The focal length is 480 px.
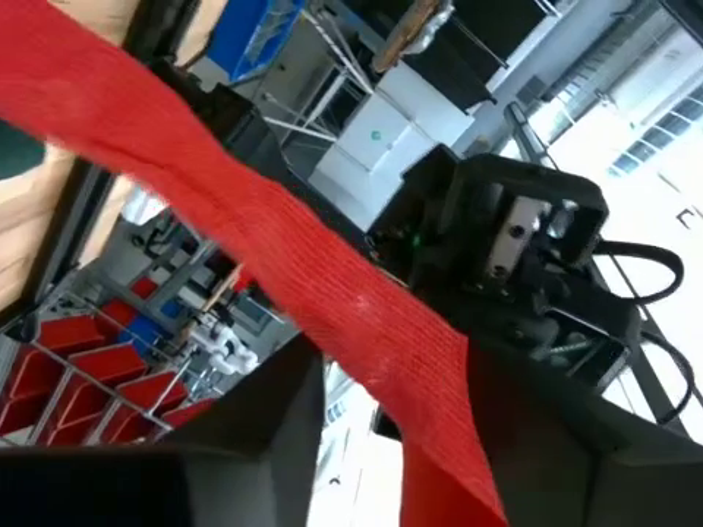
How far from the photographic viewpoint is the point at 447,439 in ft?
0.365

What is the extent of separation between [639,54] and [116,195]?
4816 millimetres

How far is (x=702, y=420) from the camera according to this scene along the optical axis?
1.362 meters

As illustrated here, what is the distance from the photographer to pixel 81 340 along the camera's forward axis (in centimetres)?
284.5

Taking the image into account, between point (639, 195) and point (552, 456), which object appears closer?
point (552, 456)

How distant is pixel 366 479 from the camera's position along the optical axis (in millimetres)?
4156

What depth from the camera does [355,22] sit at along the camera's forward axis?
7.579ft

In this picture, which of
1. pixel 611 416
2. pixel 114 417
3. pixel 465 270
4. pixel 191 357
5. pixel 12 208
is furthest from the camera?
pixel 191 357

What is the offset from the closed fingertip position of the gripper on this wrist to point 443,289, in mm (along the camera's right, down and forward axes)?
(29, -8, 96)

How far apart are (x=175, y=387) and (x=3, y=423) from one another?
3.875 ft

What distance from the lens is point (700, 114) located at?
10.308ft

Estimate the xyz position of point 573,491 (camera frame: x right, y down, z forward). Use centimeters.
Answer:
(3.0, 3.1, 6.3)

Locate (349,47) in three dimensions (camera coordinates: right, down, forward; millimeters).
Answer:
(-20, -1929, 4219)

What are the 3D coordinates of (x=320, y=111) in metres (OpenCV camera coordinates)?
(-0.314, -1.507, 4.707)

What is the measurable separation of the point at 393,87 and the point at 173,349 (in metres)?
2.995

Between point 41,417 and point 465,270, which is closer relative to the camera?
point 465,270

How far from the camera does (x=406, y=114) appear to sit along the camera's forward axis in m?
4.500

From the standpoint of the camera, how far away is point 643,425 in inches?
2.48

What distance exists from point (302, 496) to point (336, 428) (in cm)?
516.2

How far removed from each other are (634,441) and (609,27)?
17.455 feet

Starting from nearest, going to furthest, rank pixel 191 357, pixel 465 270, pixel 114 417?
pixel 465 270 → pixel 114 417 → pixel 191 357

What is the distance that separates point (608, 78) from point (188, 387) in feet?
14.472

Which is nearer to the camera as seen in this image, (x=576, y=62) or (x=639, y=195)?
(x=639, y=195)

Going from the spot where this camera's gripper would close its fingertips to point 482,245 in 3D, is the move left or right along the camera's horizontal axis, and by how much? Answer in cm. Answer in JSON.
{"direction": "right", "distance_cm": 4.3}

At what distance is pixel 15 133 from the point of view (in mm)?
334

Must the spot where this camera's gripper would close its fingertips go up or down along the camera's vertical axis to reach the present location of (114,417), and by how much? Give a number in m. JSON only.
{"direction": "down", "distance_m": 0.912}

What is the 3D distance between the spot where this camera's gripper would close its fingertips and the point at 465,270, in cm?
10.3
